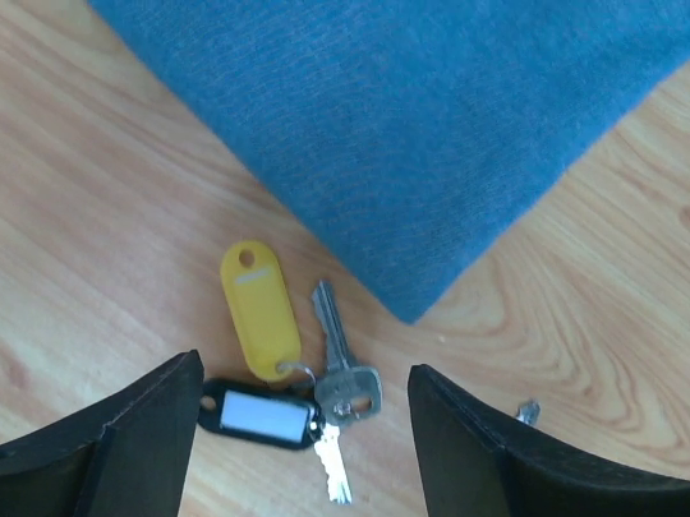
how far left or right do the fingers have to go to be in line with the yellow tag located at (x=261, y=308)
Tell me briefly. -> Close to 1.4 cm to the left.
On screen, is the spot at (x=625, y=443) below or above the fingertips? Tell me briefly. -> In the image, the spot at (x=625, y=443) is below the fingertips.
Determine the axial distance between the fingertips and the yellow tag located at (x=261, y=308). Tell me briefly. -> I'd say 2.7 cm.
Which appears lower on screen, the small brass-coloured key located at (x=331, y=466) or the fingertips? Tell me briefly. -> In the image, the small brass-coloured key located at (x=331, y=466) appears lower than the fingertips.
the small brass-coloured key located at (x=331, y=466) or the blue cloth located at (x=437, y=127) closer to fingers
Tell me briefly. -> The small brass-coloured key, it's closer.
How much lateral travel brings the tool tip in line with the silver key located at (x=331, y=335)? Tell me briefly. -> 1.0 cm to the right.
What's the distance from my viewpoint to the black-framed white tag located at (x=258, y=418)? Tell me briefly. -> Its depth is about 17.8 cm.
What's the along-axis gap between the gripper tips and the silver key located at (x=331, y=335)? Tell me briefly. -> 2.5 cm.
